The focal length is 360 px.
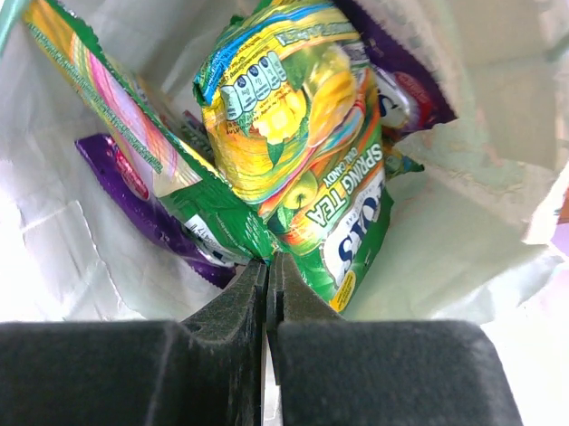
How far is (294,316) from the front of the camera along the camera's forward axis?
0.267 feet

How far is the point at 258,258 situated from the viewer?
13.3cm

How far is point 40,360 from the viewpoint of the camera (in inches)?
1.27

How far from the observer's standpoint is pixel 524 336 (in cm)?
51.7

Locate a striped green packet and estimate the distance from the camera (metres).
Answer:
(96, 95), 0.123 metres

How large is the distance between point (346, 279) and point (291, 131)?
0.276 feet

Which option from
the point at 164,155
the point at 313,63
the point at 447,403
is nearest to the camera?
the point at 447,403

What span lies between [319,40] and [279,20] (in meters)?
0.020

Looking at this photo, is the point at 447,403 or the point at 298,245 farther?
the point at 298,245

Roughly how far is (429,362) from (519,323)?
0.616 metres

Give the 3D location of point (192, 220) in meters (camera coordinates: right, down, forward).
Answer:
(-0.036, 0.003, 0.139)

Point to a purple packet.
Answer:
(132, 194)

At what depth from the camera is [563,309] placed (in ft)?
1.766

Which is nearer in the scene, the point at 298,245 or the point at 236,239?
the point at 236,239

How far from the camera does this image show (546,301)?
0.559 m

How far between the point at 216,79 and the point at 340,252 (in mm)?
101

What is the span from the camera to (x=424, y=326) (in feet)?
0.112

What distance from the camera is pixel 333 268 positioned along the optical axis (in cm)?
18.1

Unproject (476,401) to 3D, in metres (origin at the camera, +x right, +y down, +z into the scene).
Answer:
(0.016, 0.016, 0.030)
